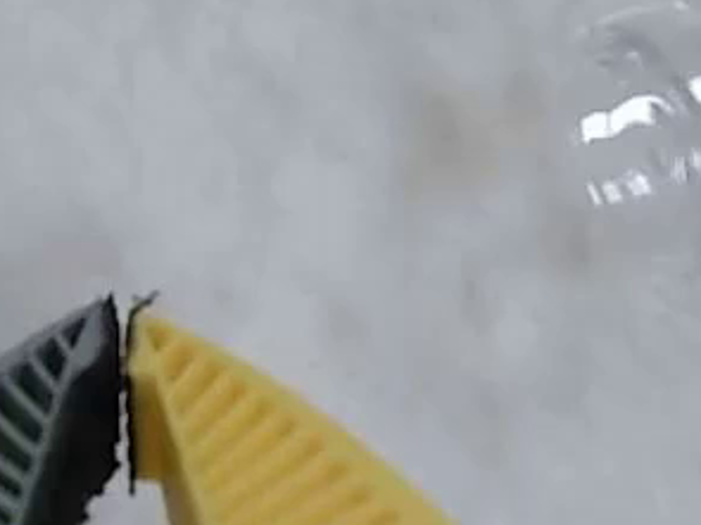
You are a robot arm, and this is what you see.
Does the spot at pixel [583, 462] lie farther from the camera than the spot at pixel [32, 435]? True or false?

true

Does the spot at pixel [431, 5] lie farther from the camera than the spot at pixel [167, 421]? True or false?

true

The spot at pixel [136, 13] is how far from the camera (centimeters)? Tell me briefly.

It's 14.3 centimetres away.

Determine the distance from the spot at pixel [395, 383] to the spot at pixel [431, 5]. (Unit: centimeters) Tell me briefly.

I'd say 5.1 centimetres.

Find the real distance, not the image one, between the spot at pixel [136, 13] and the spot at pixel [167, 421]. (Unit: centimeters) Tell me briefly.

It comes to 6.0 centimetres.

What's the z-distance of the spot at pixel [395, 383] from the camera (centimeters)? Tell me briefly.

About 14.5 centimetres.

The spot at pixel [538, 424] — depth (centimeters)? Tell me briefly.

Close to 14.7 centimetres.

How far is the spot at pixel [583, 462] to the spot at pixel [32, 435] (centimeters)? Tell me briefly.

Roughly 7.4 centimetres in a straight line.

